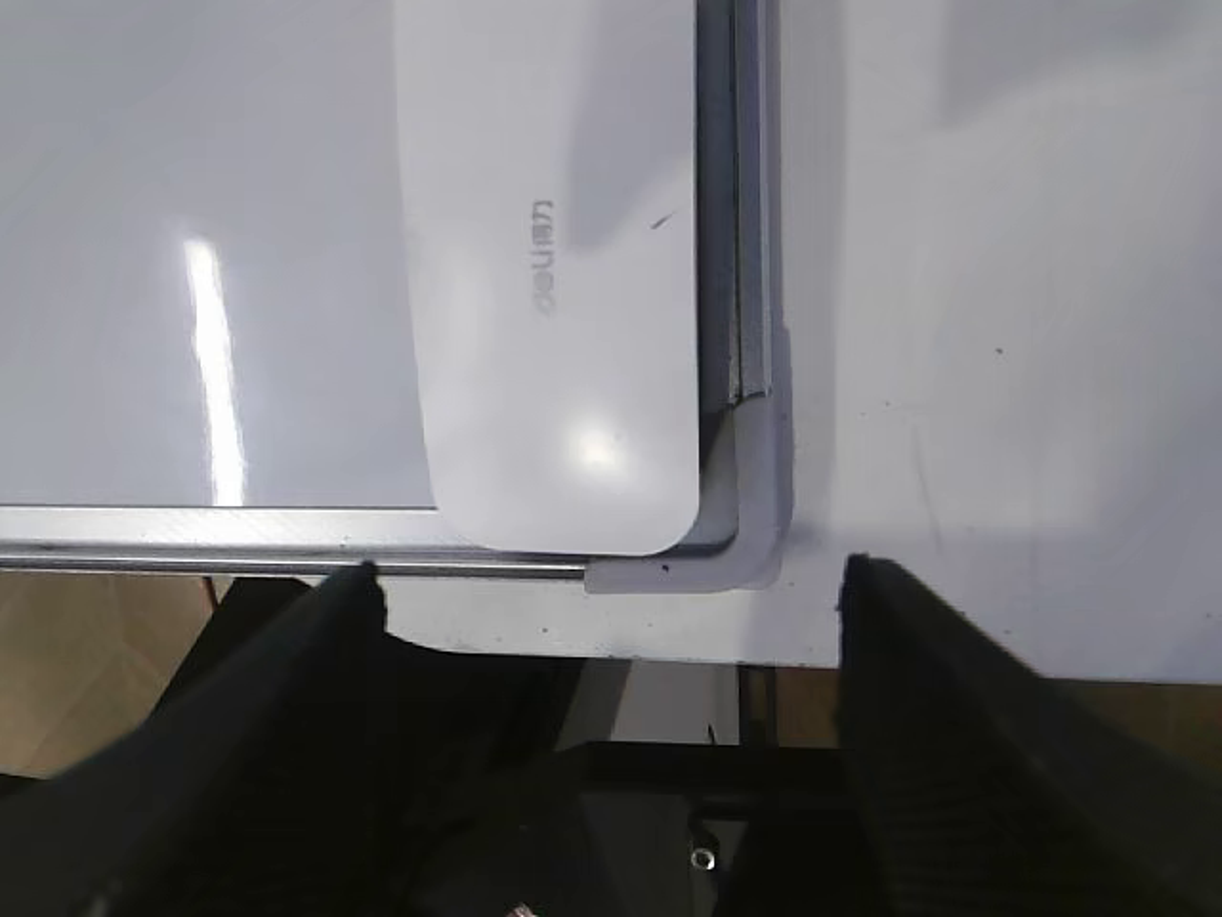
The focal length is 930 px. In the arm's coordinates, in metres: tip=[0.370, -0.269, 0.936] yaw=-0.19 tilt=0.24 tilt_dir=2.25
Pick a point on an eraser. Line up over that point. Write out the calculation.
Eraser: at (545, 251)
Going straight down, the gripper lands at: (667, 443)
Gap right in the image ≈ -0.025 m
Gap up in the image ≈ 0.040 m
Image right, in the arm's axes = (cos(yaw), sin(yaw)) = (cos(-0.19), sin(-0.19)) = (0.982, -0.189)
Image up, in the arm's axes = (-sin(yaw), cos(yaw)) = (0.189, 0.982)
Move = gap right × image right + gap up × image up = -0.025 × (0.982, -0.189) + 0.040 × (0.189, 0.982) = (-0.017, 0.044) m
Goal = tip + move = (0.370, -0.269) + (-0.017, 0.044) = (0.353, -0.225) m
Length of the move = √((-0.017)² + 0.044²) = 0.047 m
Already lined up (within 0.02 m)? 0.047 ≥ 0.02, so no
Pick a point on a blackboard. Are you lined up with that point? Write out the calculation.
Blackboard: at (736, 285)
Going straight down, the gripper lands at: (667, 443)
Gap right in the image ≈ 0.013 m
Gap up in the image ≈ 0.030 m
Image right, in the arm's axes = (cos(yaw), sin(yaw)) = (cos(-0.19), sin(-0.19)) = (0.982, -0.189)
Image up, in the arm's axes = (-sin(yaw), cos(yaw)) = (0.189, 0.982)
Move = gap right × image right + gap up × image up = 0.013 × (0.982, -0.189) + 0.030 × (0.189, 0.982) = (0.018, 0.027) m
Goal = tip + move = (0.370, -0.269) + (0.018, 0.027) = (0.388, -0.242) m
Length of the move = √(0.018² + 0.027²) = 0.032 m
Lined up (within 0.02 m)? 0.032 ≥ 0.02, so no
